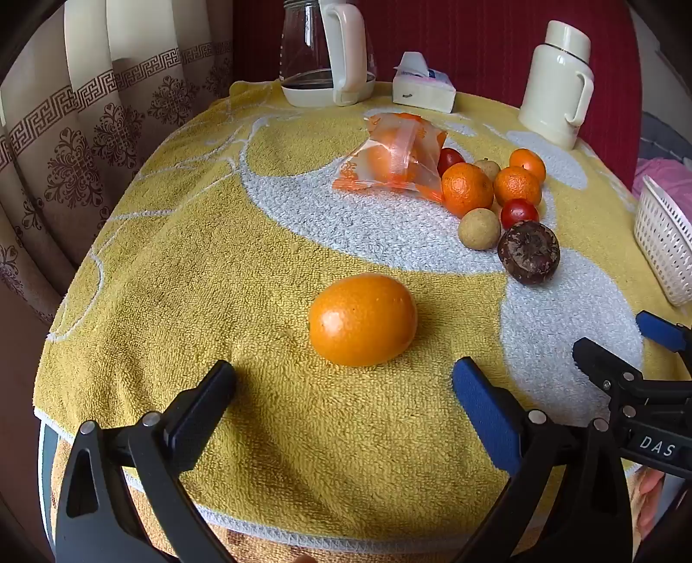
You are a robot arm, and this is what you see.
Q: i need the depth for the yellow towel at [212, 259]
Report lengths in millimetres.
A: About 154 millimetres from the camera.
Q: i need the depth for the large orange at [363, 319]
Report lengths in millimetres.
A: About 94 millimetres from the camera.
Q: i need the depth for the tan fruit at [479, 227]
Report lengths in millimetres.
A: About 140 millimetres from the camera.
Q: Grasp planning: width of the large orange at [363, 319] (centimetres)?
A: I'd estimate 4.2 centimetres.
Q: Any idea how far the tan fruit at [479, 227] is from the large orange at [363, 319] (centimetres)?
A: Somewhere around 9.8 centimetres.
